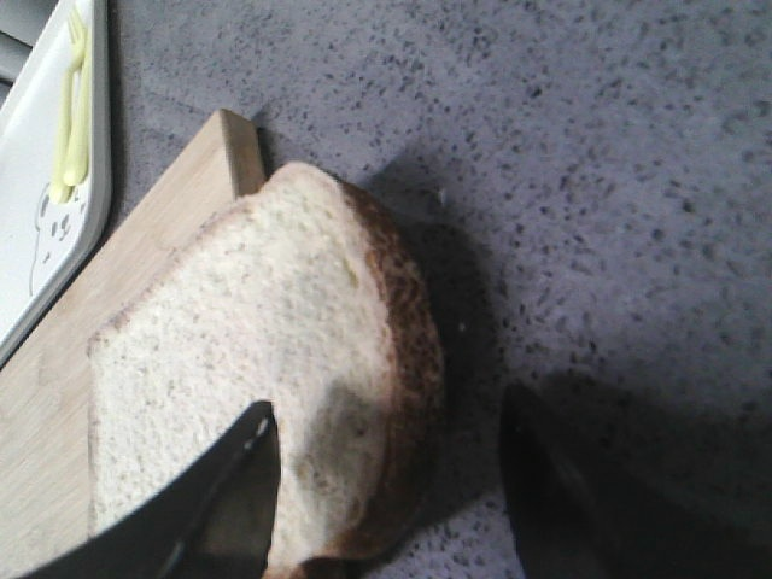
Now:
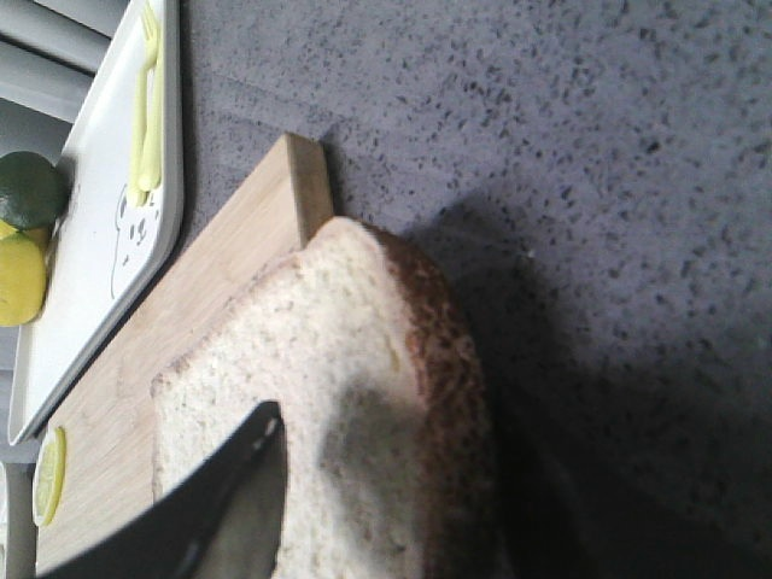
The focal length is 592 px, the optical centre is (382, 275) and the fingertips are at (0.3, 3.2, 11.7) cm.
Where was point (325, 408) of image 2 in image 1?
[281, 330]
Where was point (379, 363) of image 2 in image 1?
[337, 282]
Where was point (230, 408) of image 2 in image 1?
[177, 349]
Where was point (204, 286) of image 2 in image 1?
[136, 259]
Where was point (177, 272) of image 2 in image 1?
[107, 252]
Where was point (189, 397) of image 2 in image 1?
[130, 348]
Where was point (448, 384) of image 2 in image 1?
[402, 294]
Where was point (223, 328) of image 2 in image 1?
[167, 278]
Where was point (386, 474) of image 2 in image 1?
[347, 372]
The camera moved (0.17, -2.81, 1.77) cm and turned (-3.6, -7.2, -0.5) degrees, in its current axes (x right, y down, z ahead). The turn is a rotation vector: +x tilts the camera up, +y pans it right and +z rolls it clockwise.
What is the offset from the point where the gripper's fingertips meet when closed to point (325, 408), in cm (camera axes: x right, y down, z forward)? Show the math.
Match in image 1: (281, 330)
Lens distortion: small
Without the rotation = (281, 330) rotated by (3.6, 7.2, 0.5) degrees = (356, 292)
Shift in y = 292 − 408 = -116 px
Pixels from centre = 292 − 275 = 17 px
Depth = (focal length × move down − pixels from centre × move ahead) ÷ shift = (592 × (-2.81) − 17 × 1.77) ÷ (-116) = (-1663.52 − 30.09) ÷ (-116) = -1693.61 ÷ (-116) = 14.6 cm
Right of the camera = (x − centre x) × depth ÷ focal length = (325 − 382) × 14.6 ÷ 592 = -1.4 cm
Down from the camera = (y − centre y) × depth ÷ focal length = (408 − 275) × 14.6 ÷ 592 = 3.3 cm
Offset = (right, down, depth) − fingertips = (-1.4, 3.3, 14.6) − (0.3, 3.2, 11.7) = (-1.7, 0.1, 2.9) cm
If I closed now, would that point be between the fingertips? no
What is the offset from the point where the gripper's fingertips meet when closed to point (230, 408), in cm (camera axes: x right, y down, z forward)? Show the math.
Match in image 1: (177, 349)
Lens distortion: small
Without the rotation = (177, 349) rotated by (3.6, 7.2, 0.5) degrees = (258, 308)
Shift in y = 308 − 408 = -100 px
Pixels from centre = 308 − 275 = 33 px
Depth = (focal length × move down − pixels from centre × move ahead) ÷ shift = (592 × (-2.81) − 33 × 1.77) ÷ (-100) = (-1663.52 − 58.41) ÷ (-100) = -1721.93 ÷ (-100) = 17.2 cm
Right of the camera = (x − centre x) × depth ÷ focal length = (230 − 382) × 17.2 ÷ 592 = -4.4 cm
Down from the camera = (y − centre y) × depth ÷ focal length = (408 − 275) × 17.2 ÷ 592 = 3.9 cm
Offset = (right, down, depth) − fingertips = (-4.4, 3.9, 17.2) − (0.3, 3.2, 11.7) = (-4.7, 0.7, 5.5) cm
If I closed now, would that point be between the fingertips? no
